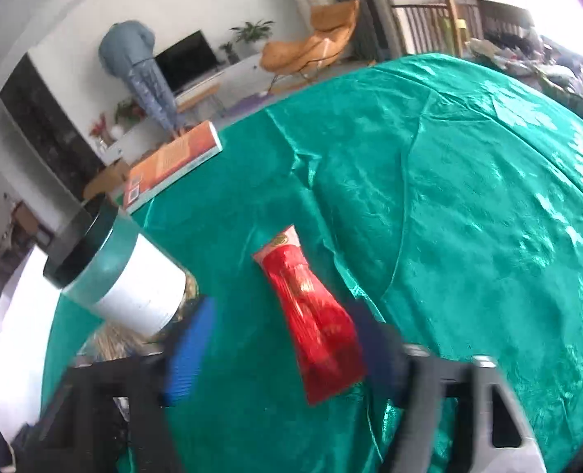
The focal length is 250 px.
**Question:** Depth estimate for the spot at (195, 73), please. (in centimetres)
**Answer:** It's about 209.7 cm away.

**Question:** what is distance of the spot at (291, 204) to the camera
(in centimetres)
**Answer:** Its depth is about 23.1 cm.

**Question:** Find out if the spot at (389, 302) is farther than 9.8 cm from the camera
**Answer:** Yes.

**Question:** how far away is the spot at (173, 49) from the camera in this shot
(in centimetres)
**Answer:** Roughly 184.1 cm.

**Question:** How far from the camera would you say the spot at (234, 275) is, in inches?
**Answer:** About 8.0 in from the camera.

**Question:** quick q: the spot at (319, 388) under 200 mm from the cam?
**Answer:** Yes.

